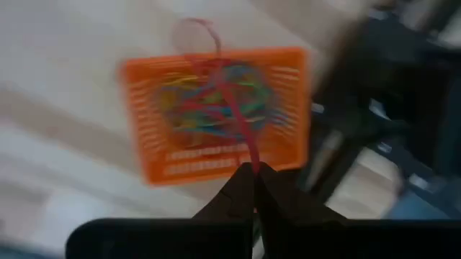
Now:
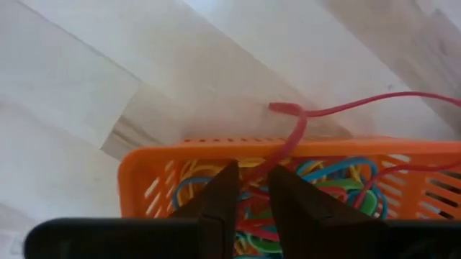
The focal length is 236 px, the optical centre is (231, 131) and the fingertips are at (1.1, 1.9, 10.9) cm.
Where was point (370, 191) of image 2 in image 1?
[264, 90]
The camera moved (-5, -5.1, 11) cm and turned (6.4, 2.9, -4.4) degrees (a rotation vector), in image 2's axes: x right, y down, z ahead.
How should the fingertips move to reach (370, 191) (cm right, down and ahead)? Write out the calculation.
Match in image 1: (264, 90)
Lens distortion: small
Without the rotation = (264, 90) rotated by (-6.4, -2.9, 4.4) degrees = (254, 119)
Parallax in x = 254 - 370 = -116 px
Pixels from centre = 254 - 231 = 23 px
Depth = (focal length * move right - pixels from centre * move ahead) / parallax = (236 * (-5) - 23 * 11) / (-116) = (-1180 - 253) / (-116) = -1433 / (-116) = 12.4 cm
Right of the camera = (x - centre x) * depth / focal length = (370 - 231) * 12.4 / 236 = 7.3 cm
Down from the camera = (y - centre y) * depth / focal length = (191 - 131) * 12.4 / 236 = 3.2 cm
Offset = (right, down, depth) - fingertips = (7.3, 3.2, 12.4) - (1.1, 1.9, 10.9) = (6.2, 1.3, 1.5) cm
Would the fingertips close on that exact spot? no
